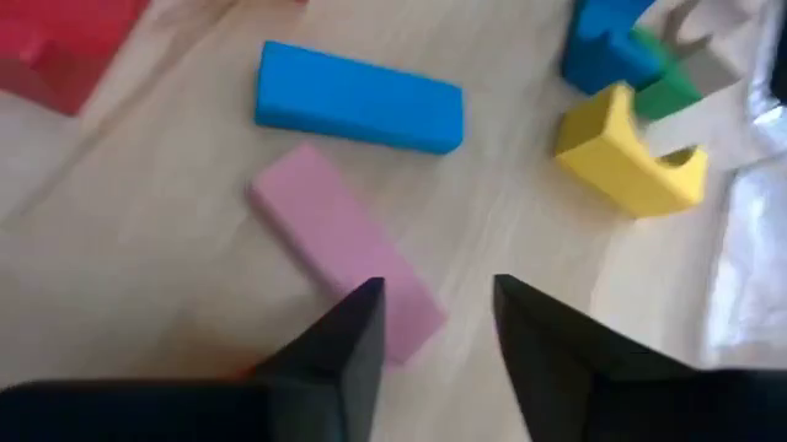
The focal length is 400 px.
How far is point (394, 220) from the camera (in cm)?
14.9
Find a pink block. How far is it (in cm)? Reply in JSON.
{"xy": [347, 255], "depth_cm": 13.8}
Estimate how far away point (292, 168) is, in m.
0.136
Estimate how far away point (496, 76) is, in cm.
18.3
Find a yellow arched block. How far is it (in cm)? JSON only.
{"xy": [625, 155], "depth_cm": 16.6}
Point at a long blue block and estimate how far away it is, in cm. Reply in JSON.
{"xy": [358, 100], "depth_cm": 13.7}
